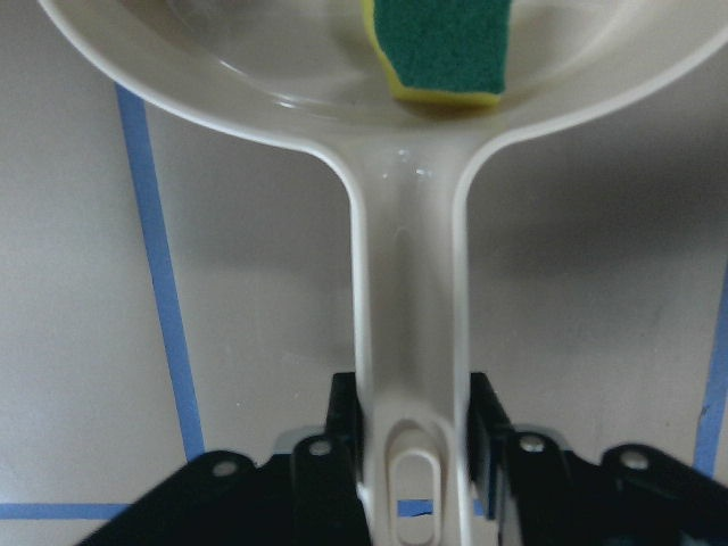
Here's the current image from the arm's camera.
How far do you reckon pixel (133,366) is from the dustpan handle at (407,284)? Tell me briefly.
The distance separating pixel (133,366) and the dustpan handle at (407,284) is roughly 14.6 centimeters.
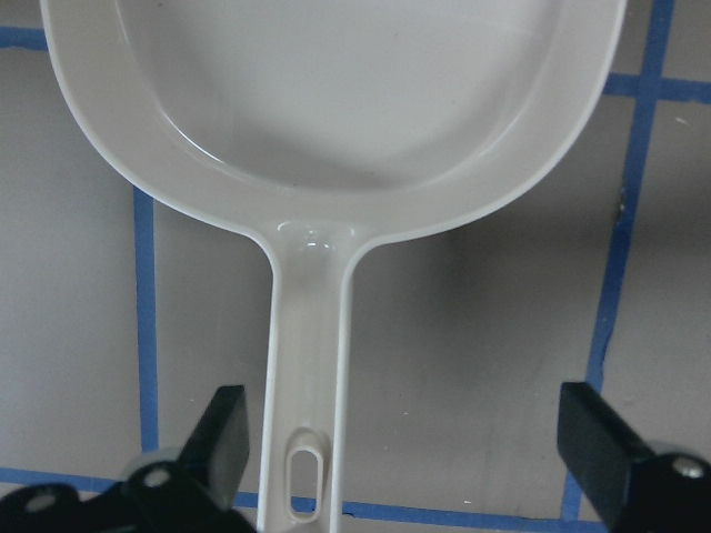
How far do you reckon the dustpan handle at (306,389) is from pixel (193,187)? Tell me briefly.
The distance separating the dustpan handle at (306,389) and pixel (193,187) is roughly 10.0 centimeters.
